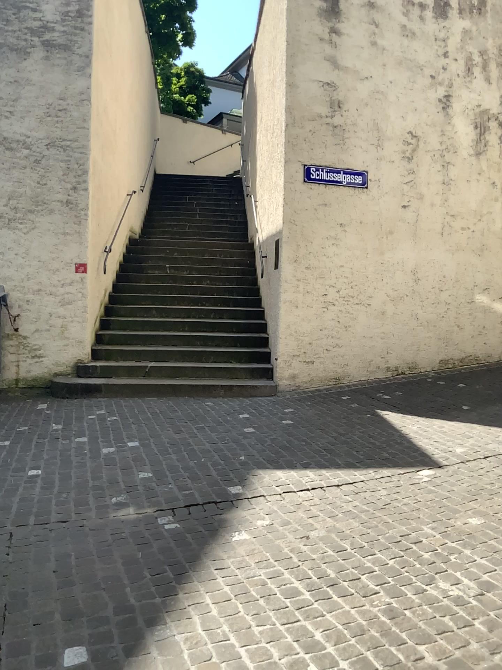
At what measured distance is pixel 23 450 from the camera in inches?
184

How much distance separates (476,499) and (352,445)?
1355 millimetres

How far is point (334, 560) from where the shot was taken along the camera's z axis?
2.83 metres

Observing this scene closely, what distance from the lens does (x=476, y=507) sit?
11.4 feet

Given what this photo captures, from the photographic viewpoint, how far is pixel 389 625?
2.29 meters

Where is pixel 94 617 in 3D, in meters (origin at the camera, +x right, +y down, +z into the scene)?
(-0.67, 1.20, 2.35)

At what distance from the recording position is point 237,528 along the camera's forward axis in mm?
3250

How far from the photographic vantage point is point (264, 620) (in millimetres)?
2314

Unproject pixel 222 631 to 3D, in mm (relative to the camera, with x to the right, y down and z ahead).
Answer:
(-120, 1196, 2240)

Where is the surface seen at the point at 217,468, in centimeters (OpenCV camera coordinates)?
(-27, 105, 434)

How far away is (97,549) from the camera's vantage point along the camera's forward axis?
9.83ft

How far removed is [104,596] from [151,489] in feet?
4.56

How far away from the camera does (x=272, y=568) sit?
2.77m

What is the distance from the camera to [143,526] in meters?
3.30
